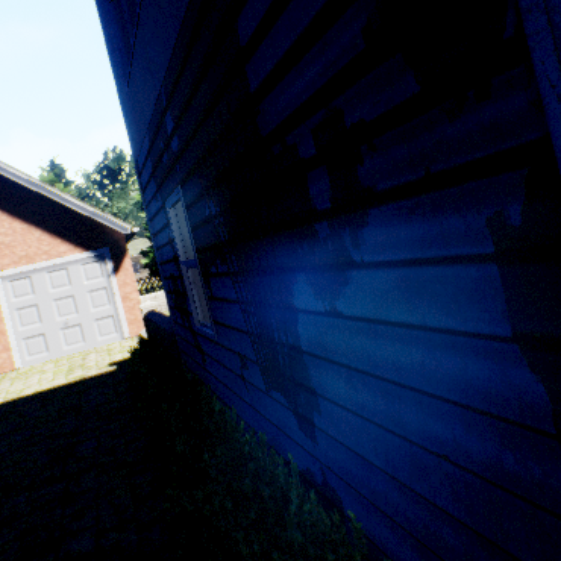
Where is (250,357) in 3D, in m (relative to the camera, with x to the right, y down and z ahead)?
(-0.25, 0.59, 3.86)

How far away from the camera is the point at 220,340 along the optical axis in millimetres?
4743

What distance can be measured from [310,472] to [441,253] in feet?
7.09

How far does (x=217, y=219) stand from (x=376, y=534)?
7.62ft

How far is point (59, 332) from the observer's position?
579 inches

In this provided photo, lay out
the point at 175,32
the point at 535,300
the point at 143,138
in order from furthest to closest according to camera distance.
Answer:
the point at 143,138, the point at 175,32, the point at 535,300

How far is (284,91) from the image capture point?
7.13 feet

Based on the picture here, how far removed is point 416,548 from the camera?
2.18m

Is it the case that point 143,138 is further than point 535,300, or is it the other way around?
point 143,138

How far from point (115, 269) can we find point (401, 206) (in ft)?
48.6

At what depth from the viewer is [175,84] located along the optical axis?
155 inches

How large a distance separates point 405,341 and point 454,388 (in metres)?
0.24

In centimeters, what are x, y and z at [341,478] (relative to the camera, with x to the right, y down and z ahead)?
(31, 106, 275)

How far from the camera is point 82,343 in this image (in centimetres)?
1496

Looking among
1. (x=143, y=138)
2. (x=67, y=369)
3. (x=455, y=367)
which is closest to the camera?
(x=455, y=367)

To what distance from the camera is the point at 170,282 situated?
6951 millimetres

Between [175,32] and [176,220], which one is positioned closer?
[175,32]

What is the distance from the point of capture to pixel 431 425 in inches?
72.0

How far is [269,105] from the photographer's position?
2.36m

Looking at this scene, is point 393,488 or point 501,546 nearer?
point 501,546

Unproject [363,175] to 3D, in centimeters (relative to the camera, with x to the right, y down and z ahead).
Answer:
(29, -39, 179)

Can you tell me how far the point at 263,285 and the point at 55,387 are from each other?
419 inches

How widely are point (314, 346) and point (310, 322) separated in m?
0.13
